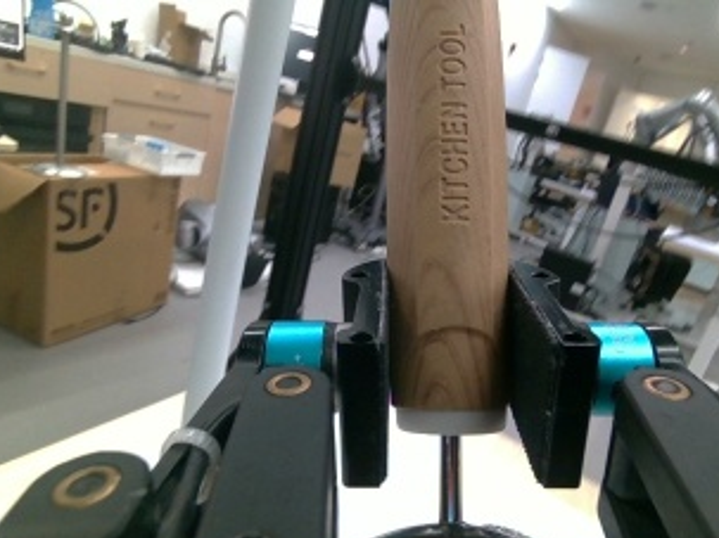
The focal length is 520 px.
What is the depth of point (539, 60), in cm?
478.4
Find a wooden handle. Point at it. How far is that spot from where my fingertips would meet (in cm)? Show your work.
Where the fingertips would meet: pixel (440, 318), depth: about 11.4 cm
Wooden handle: pixel (447, 164), depth: about 8.7 cm
Forward = object depth - fingertip depth = 8.7 - 11.4 = -2.7 cm
Right of the fingertips: about -0.1 cm
Down from the fingertips: about -2.8 cm
Total distance = sqrt(forward^2 + right^2 + down^2) = sqrt((-2.7)^2 + (-0.1)^2 + (-2.8)^2) = 3.9 cm
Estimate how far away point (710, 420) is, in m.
0.061
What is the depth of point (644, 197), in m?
3.131
